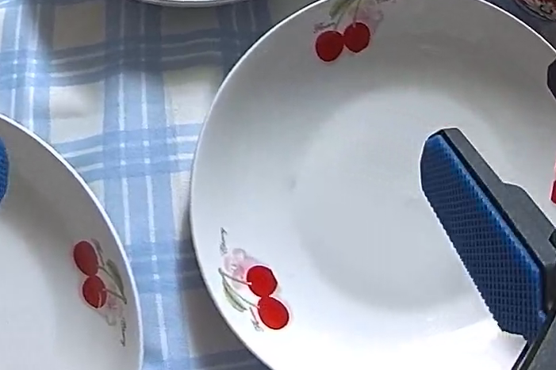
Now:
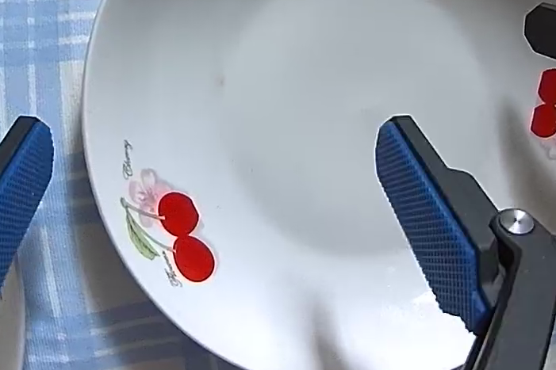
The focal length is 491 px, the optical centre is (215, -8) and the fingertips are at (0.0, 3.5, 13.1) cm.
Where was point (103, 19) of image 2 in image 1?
[204, 140]
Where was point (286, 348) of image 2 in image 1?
out of view
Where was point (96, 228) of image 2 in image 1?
[200, 292]
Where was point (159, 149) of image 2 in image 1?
[248, 234]
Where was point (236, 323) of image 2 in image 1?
[305, 359]
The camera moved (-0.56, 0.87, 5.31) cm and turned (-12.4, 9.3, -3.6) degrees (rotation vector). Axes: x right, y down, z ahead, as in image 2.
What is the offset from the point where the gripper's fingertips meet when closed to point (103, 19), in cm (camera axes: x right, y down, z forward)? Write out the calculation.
Same point in image 1: (204, 140)
Lens distortion: small
With the camera's turn undone = (204, 140) rotated by (12.4, -9.3, 3.6) degrees = (119, 28)
Disparity in x = 119 - 103 = 16 px
Pixels from centre = 119 - 215 = -96 px
Depth = (focal length * move right - pixels from centre * move ahead) / disparity = (491 * (-0.56) - (-96) * 5.31) / 16 = (-274.96 - (-509.76)) / 16 = 234.8 / 16 = 14.7 cm
Right of the camera = (x - centre x) * depth / focal length = (103 - 215) * 14.7 / 491 = -3.4 cm
Down from the camera = (y - centre y) * depth / focal length = (19 - (-8)) * 14.7 / 491 = 0.8 cm
Offset = (right, down, depth) - fingertips = (-3.4, 0.8, 14.7) - (0.0, 3.5, 13.1) = (-3.4, -2.7, 1.6) cm
Would closing now pinch that exact spot? no
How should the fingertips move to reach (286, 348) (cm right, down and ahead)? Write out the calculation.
Same point in image 1: out of view, so can't triangulate
Estimated depth: about 11.1 cm
Right of the camera: about 2.0 cm
Down from the camera: about 10.1 cm
Offset = (right, down, depth) - fingertips = (2.0, 10.1, 11.1) - (0.0, 3.5, 13.1) = (2.0, 6.6, -2.0) cm
Would closing now pinch that exact spot? no
